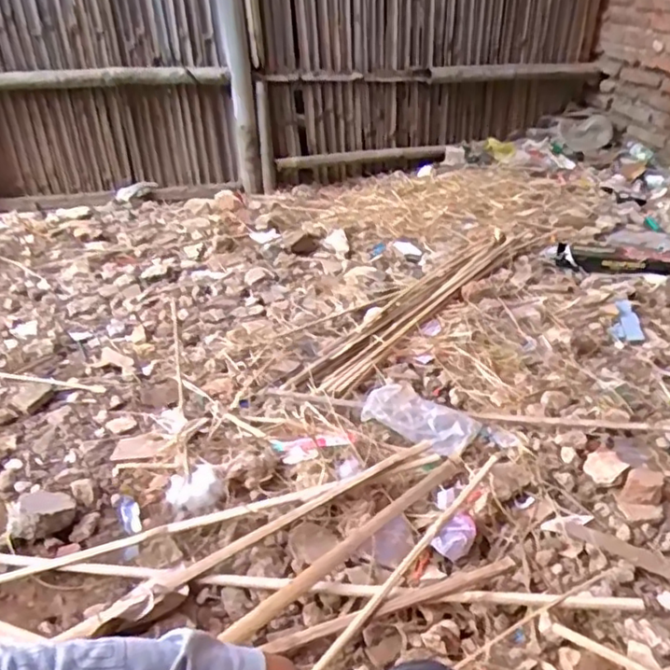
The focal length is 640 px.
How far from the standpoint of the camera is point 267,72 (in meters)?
2.29

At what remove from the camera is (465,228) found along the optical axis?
6.470 ft

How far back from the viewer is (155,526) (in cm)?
101.2

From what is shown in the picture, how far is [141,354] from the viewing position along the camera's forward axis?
4.865ft

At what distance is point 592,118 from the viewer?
8.419 ft

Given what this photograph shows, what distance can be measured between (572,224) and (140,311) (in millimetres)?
1322

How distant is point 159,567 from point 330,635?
29.7 centimetres

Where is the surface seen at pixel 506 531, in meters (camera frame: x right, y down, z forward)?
(0.272, 0.312, 1.016)

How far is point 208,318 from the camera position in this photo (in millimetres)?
1570

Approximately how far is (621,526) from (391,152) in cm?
177.9

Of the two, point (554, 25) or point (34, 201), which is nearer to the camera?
point (34, 201)

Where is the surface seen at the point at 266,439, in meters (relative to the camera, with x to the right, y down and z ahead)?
(-0.127, 0.193, 1.183)

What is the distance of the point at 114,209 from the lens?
7.166ft

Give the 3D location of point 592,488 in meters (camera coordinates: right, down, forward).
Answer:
(0.436, 0.260, 1.082)

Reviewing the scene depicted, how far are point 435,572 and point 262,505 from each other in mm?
293

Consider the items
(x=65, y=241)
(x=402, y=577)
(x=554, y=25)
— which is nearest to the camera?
(x=402, y=577)

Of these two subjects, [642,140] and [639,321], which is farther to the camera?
[642,140]

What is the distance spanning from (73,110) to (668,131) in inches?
80.46

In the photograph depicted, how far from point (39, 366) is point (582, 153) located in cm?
200.7

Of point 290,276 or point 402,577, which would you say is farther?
point 290,276

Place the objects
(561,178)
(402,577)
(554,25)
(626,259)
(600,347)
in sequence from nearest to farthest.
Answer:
(402,577), (600,347), (626,259), (561,178), (554,25)

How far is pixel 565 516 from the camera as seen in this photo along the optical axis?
103.5 centimetres

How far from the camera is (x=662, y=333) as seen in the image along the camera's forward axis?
5.027ft
